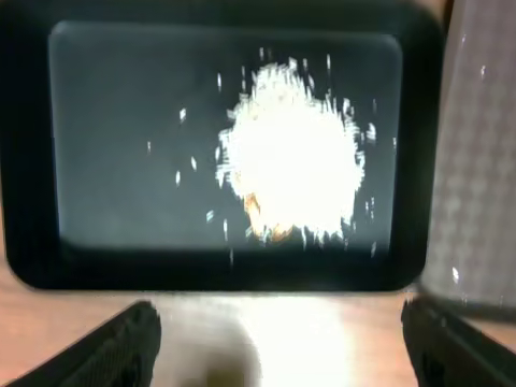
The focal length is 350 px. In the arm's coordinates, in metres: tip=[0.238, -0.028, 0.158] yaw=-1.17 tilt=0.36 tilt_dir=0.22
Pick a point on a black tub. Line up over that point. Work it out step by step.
Black tub: pixel (114, 102)
Where the gripper would land: (261, 216)
Error right in the image ≈ -0.104 m
Error up in the image ≈ 0.081 m
Image right, in the arm's axes = (cos(yaw), sin(yaw)) = (cos(-1.17), sin(-1.17)) = (0.390, -0.921)
Image up, in the arm's axes = (-sin(yaw), cos(yaw)) = (0.921, 0.390)
Move = error right * image right + error up * image up = -0.104 * (0.390, -0.921) + 0.081 * (0.921, 0.390) = (0.034, 0.127) m
Goal = tip + move = (0.238, -0.028) + (0.034, 0.127) = (0.272, 0.099) m
Length of the move = sqrt(0.034^2 + 0.127^2) = 0.131 m
Lined up before the move (within 0.02 m)? 0.131 >= 0.02, so no
